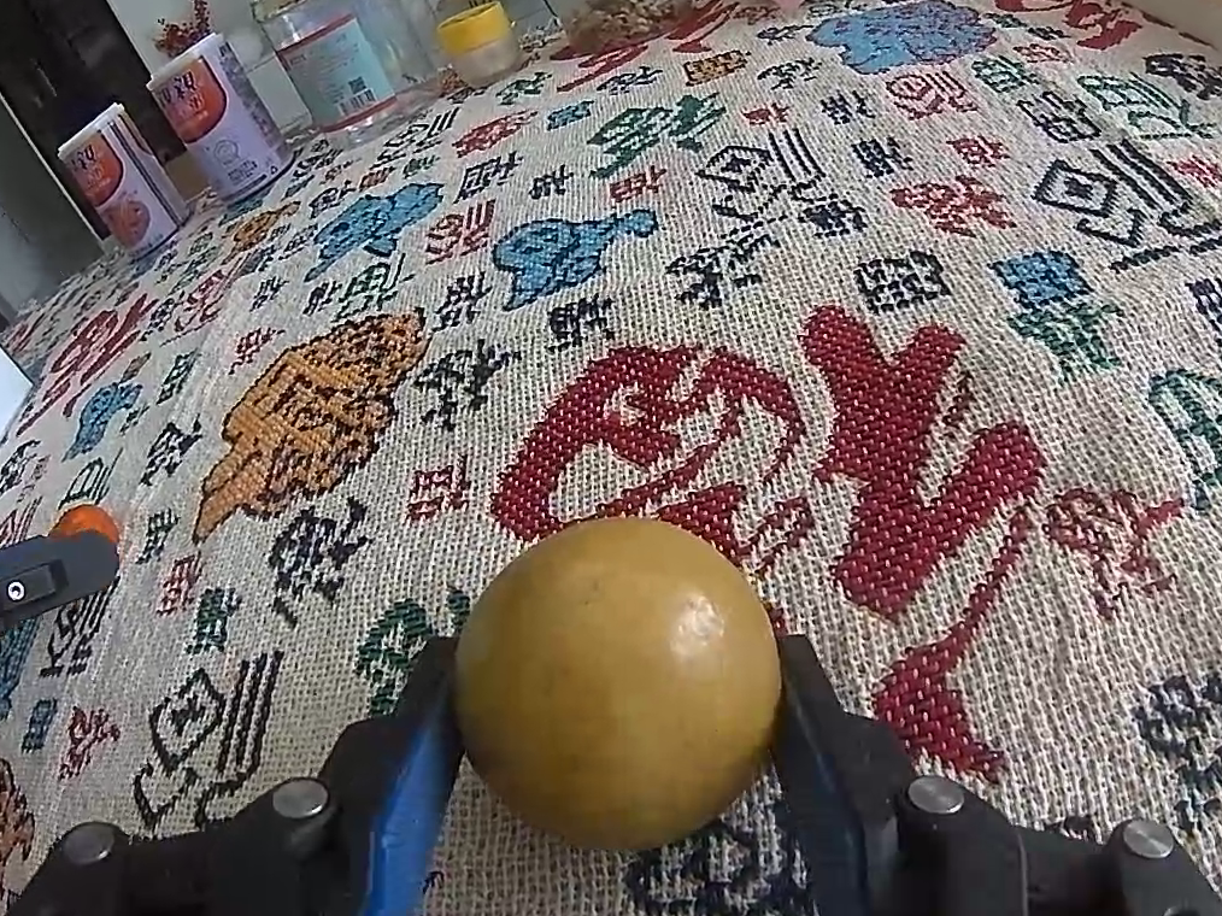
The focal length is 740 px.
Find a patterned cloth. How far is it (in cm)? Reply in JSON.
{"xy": [1127, 405], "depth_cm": 13.1}
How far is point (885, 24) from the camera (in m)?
0.30
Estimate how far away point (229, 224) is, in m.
0.43
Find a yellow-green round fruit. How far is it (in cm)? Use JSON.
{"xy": [617, 677], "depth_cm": 9.3}
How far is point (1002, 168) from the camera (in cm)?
19.7
